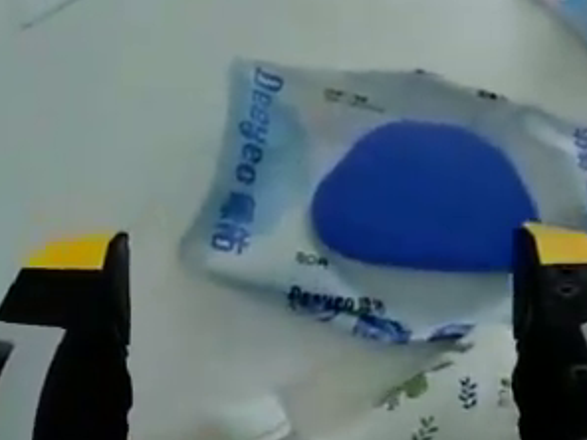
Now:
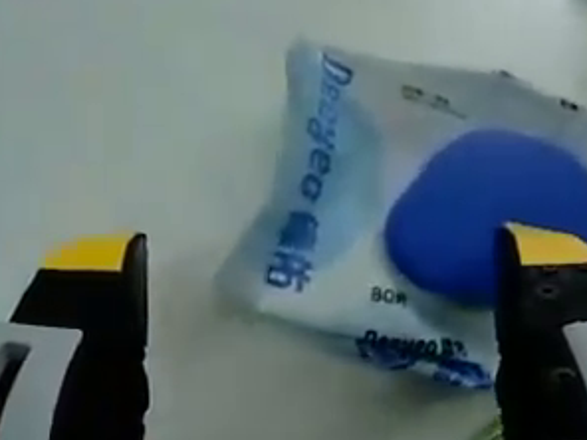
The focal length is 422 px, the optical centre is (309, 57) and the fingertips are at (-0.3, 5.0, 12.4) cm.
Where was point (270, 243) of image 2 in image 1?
[215, 216]
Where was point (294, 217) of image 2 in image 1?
[234, 196]
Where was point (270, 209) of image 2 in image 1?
[214, 191]
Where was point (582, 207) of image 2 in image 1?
[501, 187]
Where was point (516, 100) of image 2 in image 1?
[432, 93]
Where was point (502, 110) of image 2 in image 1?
[418, 103]
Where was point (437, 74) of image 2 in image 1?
[355, 77]
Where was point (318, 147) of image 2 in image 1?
[249, 142]
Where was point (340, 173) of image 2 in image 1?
[272, 162]
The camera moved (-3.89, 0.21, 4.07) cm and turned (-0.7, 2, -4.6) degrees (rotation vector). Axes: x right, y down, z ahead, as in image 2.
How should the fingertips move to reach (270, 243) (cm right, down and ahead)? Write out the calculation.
In image 1: (215, 216)
Lens distortion: too large to triangulate
Estimated depth ≈ 12.7 cm
Right of the camera ≈ -1.2 cm
Down from the camera ≈ 6.0 cm
From the fingertips = (right, down, depth) - fingertips = (-1.2, 6.0, 12.7) - (-0.3, 5.0, 12.4) = (-0.9, 1.0, 0.3) cm
Between the fingers? yes
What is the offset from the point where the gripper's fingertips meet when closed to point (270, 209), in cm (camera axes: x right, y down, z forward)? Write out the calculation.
In image 1: (214, 191)
Lens distortion: too large to triangulate
Estimated depth ≈ 13.0 cm
Right of the camera ≈ -1.2 cm
Down from the camera ≈ 4.9 cm
From the fingertips = (right, down, depth) - fingertips = (-1.2, 4.9, 13.0) - (-0.3, 5.0, 12.4) = (-0.9, -0.1, 0.6) cm
Between the fingers? maybe
